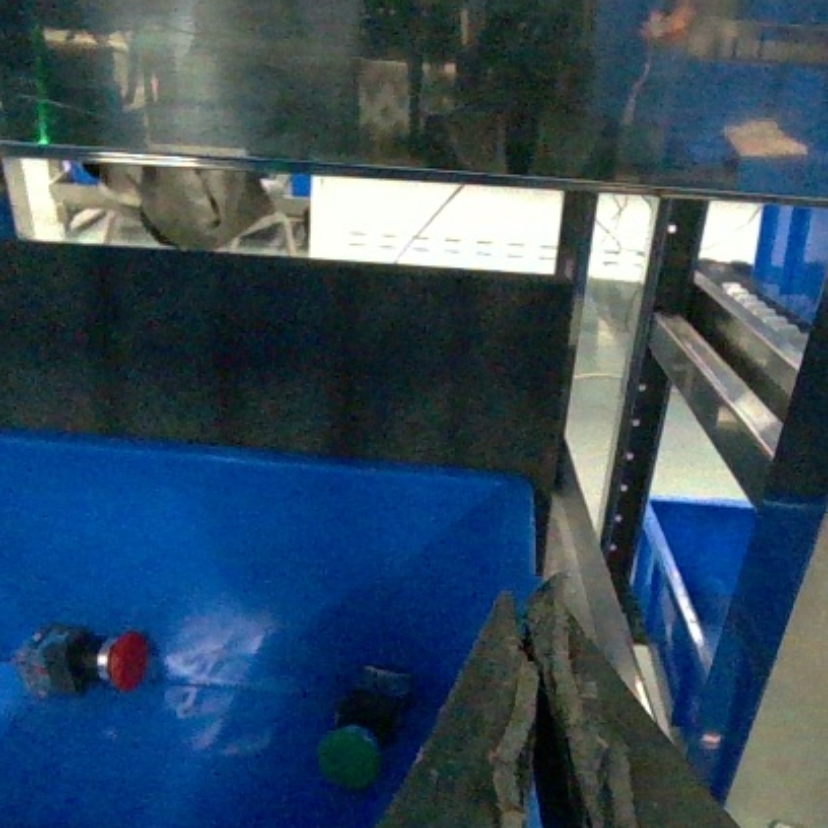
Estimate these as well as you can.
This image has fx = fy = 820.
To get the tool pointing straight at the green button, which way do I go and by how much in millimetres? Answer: left by 71 mm, down by 318 mm
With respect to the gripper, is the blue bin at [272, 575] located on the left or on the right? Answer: left
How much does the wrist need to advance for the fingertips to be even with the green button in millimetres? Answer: 224 mm
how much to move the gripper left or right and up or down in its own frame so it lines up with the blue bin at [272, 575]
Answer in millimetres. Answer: left by 127 mm, down by 261 mm
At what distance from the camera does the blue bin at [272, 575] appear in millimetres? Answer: 505 mm
